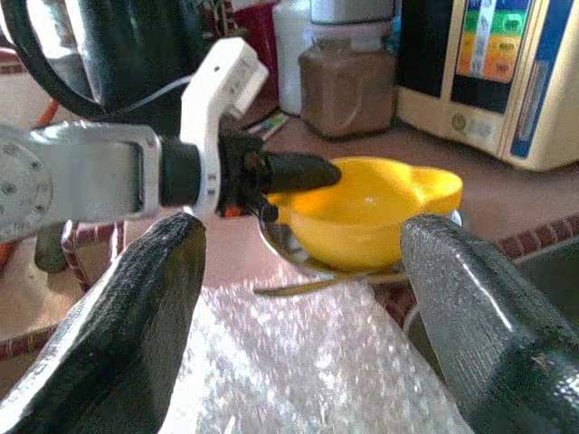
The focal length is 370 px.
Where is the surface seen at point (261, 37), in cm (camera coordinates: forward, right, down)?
(65.6, -4.8, -31.5)

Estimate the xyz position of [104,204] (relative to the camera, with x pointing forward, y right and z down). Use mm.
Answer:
(213, -108, -4)

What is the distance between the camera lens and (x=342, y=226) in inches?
9.11

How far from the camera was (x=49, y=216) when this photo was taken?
0.650 feet

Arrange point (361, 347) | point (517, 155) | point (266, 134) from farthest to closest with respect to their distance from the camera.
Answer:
point (266, 134)
point (517, 155)
point (361, 347)

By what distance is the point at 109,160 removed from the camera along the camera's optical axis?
20.9cm

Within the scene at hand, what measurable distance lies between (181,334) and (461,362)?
0.057 metres

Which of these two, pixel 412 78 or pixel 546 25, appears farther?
pixel 412 78

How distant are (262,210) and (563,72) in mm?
284

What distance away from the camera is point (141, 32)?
416mm

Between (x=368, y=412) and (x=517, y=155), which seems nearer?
(x=368, y=412)

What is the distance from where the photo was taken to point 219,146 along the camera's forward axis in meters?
0.244

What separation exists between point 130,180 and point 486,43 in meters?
0.357

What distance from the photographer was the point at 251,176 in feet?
0.853

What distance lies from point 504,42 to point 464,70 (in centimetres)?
5.0

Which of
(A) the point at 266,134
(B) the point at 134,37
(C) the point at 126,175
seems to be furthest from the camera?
(A) the point at 266,134

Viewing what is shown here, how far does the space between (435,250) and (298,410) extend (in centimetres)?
11.1

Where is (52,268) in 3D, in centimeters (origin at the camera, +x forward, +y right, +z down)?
(49.0, -31.8, 7.8)

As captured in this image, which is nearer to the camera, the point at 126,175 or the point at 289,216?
the point at 126,175

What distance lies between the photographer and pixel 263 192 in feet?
0.884

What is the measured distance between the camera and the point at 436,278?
79 mm

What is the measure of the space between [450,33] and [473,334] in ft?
1.374

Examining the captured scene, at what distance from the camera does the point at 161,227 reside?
85 millimetres
